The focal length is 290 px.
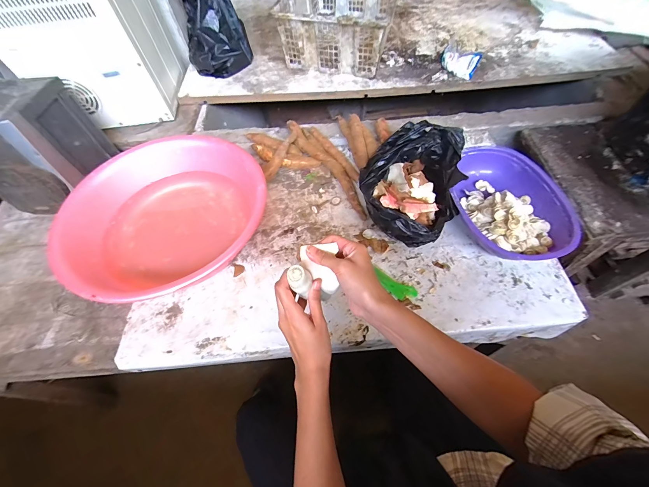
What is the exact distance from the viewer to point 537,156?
0.735m

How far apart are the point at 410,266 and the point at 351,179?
26.7cm

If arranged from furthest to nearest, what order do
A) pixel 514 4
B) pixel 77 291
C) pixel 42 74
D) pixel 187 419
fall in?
pixel 514 4 > pixel 187 419 > pixel 42 74 > pixel 77 291

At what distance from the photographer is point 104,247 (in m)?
0.632

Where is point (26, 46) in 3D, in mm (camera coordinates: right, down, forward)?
(-688, -455, 668)

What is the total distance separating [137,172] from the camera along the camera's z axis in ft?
2.272

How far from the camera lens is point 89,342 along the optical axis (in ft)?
1.820

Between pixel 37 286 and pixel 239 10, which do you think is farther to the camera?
pixel 239 10

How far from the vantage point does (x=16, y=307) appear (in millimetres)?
601

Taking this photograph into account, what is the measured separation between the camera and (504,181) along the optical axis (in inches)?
26.60

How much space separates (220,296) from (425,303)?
1.348 feet

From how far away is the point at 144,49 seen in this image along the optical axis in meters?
0.744

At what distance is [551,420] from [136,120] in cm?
108.2

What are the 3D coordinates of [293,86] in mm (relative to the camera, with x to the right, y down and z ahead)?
(-96, -491, 905)

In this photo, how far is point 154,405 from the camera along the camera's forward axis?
1024mm

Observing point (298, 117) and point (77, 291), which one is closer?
point (77, 291)

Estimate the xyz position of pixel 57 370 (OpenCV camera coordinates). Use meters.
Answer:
(-0.501, 0.239, 0.543)

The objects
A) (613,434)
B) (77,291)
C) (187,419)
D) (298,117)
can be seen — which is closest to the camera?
(613,434)

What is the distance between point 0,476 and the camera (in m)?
0.962

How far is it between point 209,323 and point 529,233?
0.659 meters

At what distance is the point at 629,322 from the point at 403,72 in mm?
1221

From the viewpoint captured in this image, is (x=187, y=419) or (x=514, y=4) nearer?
(x=187, y=419)

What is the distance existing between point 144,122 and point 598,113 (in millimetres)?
1295
